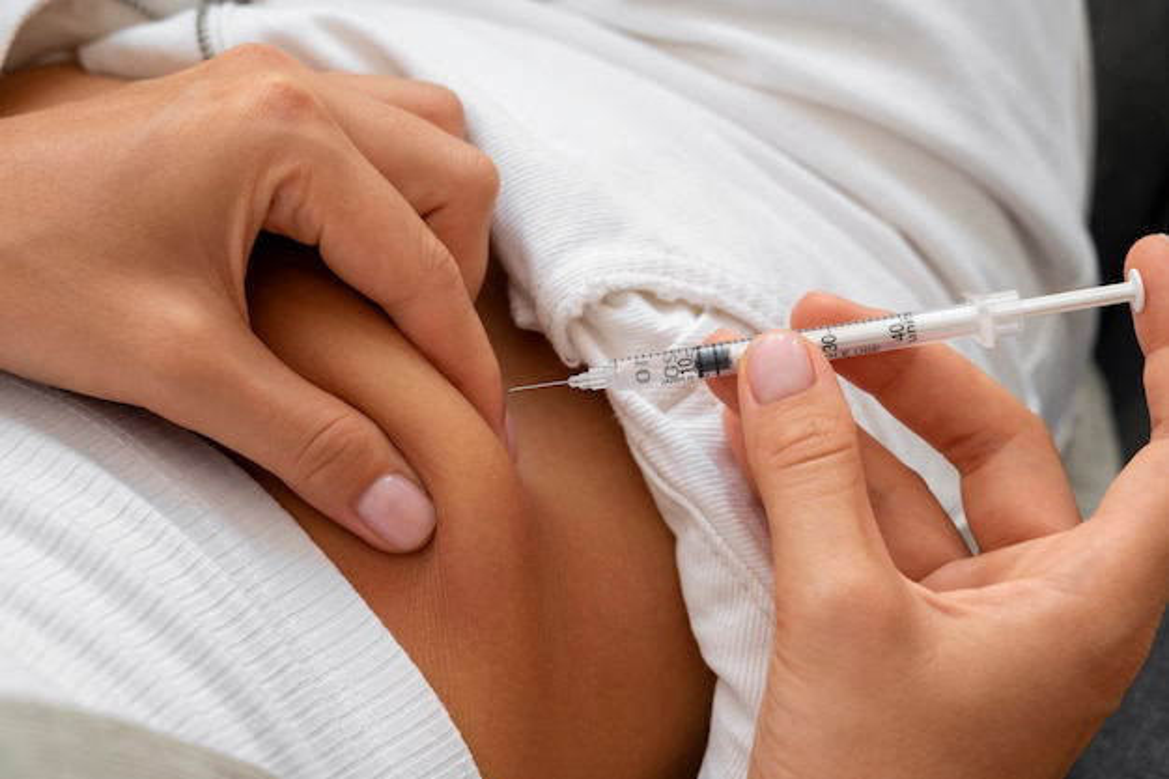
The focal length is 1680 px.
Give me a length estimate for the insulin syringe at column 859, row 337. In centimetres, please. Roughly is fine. About 10 centimeters.
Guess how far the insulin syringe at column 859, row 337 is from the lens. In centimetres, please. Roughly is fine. Looks like 28 centimeters.
